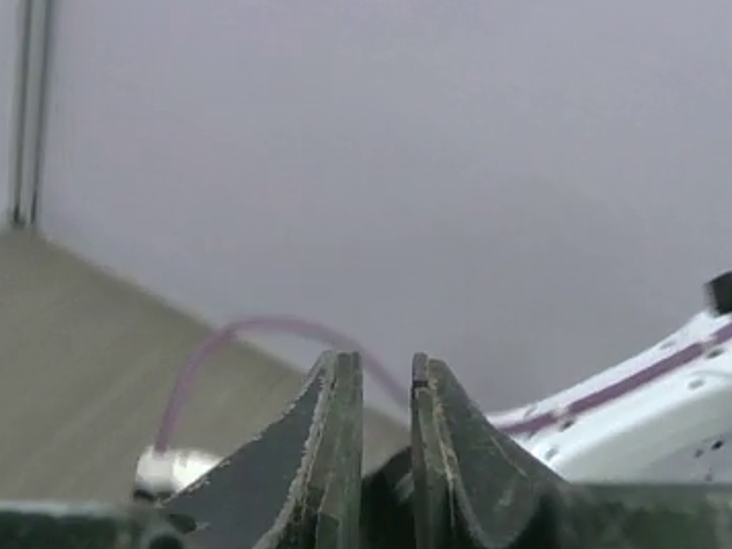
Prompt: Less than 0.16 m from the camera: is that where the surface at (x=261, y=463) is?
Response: yes

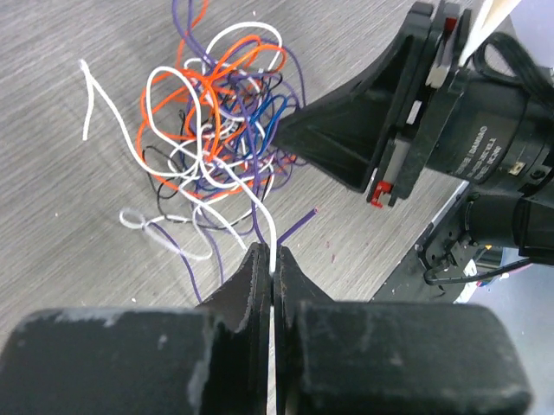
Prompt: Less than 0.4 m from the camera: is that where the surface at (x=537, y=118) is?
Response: yes

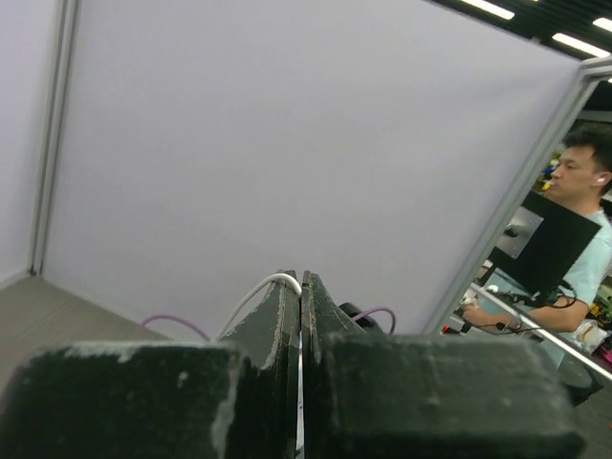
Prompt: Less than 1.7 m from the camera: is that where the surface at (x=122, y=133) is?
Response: yes

